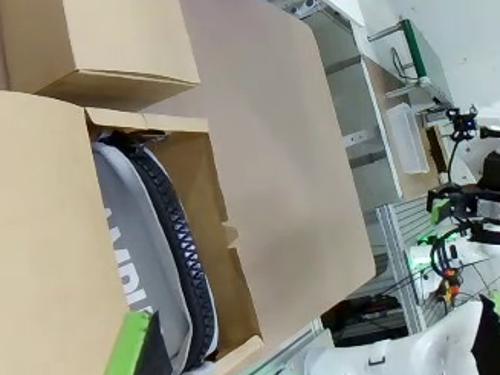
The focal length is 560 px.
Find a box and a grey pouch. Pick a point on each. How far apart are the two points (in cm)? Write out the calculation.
Box: pixel (89, 3), depth ~ 43.7 cm
Grey pouch: pixel (164, 280), depth ~ 43.9 cm
Gap across the image ~ 24.2 cm
Depth gap = 43.9 - 43.7 = 0.2 cm
Total distance = sqrt(gap across the image**2 + depth gap**2) = sqrt(24.2**2 + 0.2**2) = 24.2 cm
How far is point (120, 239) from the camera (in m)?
0.426
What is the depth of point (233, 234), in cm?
57.6
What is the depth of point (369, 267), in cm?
117.6
